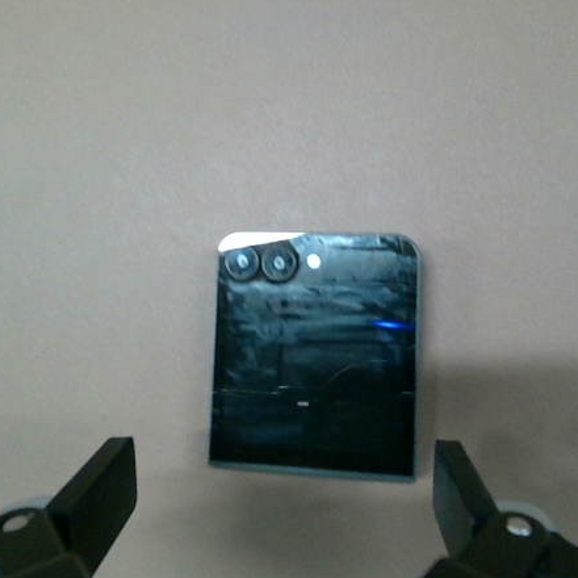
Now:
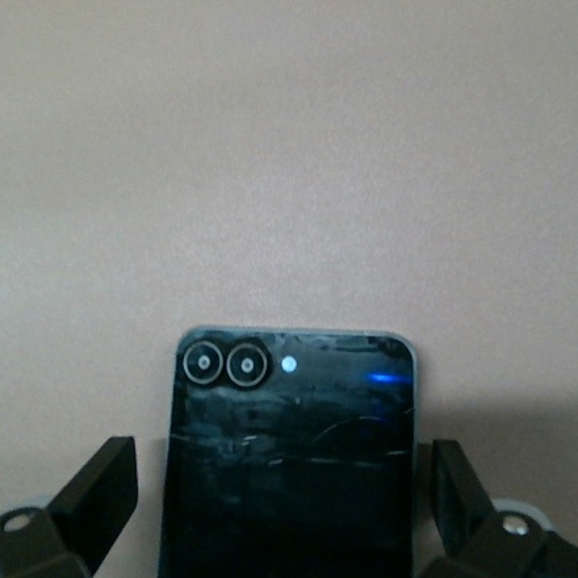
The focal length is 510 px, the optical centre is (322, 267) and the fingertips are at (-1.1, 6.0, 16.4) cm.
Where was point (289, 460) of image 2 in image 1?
[315, 339]
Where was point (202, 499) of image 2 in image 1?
[244, 372]
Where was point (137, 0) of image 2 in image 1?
out of view
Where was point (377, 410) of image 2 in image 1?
[387, 298]
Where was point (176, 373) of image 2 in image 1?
[219, 272]
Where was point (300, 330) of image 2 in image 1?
[322, 233]
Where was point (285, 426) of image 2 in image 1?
[312, 311]
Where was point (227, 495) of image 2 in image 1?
[265, 369]
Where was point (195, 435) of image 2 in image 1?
[236, 321]
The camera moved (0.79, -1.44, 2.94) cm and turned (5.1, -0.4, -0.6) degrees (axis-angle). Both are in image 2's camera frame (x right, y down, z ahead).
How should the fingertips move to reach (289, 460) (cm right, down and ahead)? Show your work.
In image 1: (315, 339)
Lens distortion: small
With the camera's turn undone = (315, 339) rotated by (-5.1, 0.4, 0.6) degrees = (317, 386)
Disparity in y = 386 - 460 = -74 px
Pixels from centre = 386 - 267 = 119 px
Depth = (focal length * move down - pixels from centre * move ahead) / disparity = (510 * (-1.44) - 119 * 2.94) / (-74) = (-734.4 - 349.86) / (-74) = -1084.26 / (-74) = 14.7 cm
Right of the camera = (x - centre x) * depth / focal length = (289 - 322) * 14.7 / 510 = -1.0 cm
Down from the camera = (y - centre y) * depth / focal length = (460 - 267) * 14.7 / 510 = 5.6 cm
From the fingertips = (right, down, depth) - fingertips = (-1.0, 5.6, 14.7) - (-1.1, 6.0, 16.4) = (0.1, -0.4, -1.7) cm
Would closing now pinch that exact spot? yes
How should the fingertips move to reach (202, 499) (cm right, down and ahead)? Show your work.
In image 1: (244, 372)
Lens distortion: small
With the camera's turn undone = (244, 372) rotated by (-5.1, 0.4, 0.6) degrees = (245, 419)
Disparity in y = 419 - 499 = -80 px
Pixels from centre = 419 - 267 = 152 px
Depth = (focal length * move down - pixels from centre * move ahead) / disparity = (510 * (-1.44) - 152 * 2.94) / (-80) = (-734.4 - 446.88) / (-80) = -1181.28 / (-80) = 14.8 cm
Right of the camera = (x - centre x) * depth / focal length = (202 - 322) * 14.8 / 510 = -3.5 cm
Down from the camera = (y - centre y) * depth / focal length = (499 - 267) * 14.8 / 510 = 6.7 cm
From the fingertips = (right, down, depth) - fingertips = (-3.5, 6.7, 14.8) - (-1.1, 6.0, 16.4) = (-2.4, 0.7, -1.6) cm
Would closing now pinch that exact spot? maybe
